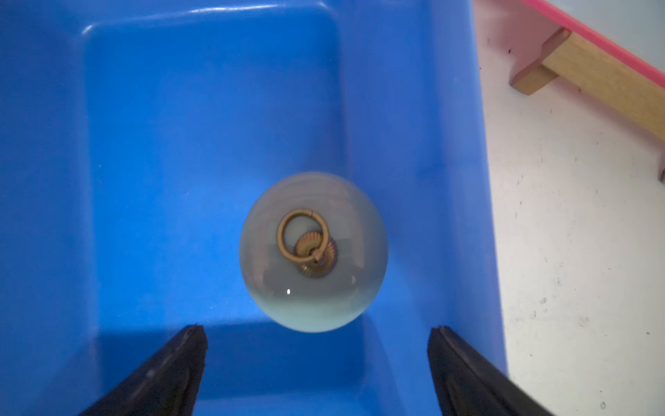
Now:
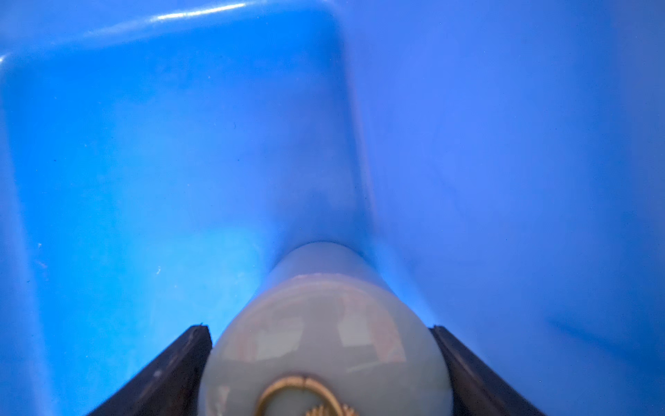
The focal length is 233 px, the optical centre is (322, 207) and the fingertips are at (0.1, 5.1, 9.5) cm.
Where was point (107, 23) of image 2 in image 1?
[166, 11]
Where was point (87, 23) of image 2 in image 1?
[151, 10]
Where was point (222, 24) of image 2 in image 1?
[251, 18]
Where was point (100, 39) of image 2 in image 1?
[158, 22]
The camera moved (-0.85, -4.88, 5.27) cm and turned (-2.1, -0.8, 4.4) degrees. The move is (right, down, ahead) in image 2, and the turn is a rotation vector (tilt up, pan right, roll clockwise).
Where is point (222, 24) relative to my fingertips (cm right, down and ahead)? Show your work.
Match in image 1: (251, 18)
Lens distortion: small, but non-square pixels can throw off triangulation
Depth by eye ≈ 15.4 cm
Right of the camera ≈ -6.6 cm
Down from the camera ≈ -11.3 cm
From the fingertips = (right, down, depth) − fingertips = (-6.6, -11.3, 15.4) − (0.1, 5.1, 9.5) = (-6.7, -16.4, 5.9) cm
Between the fingers? no
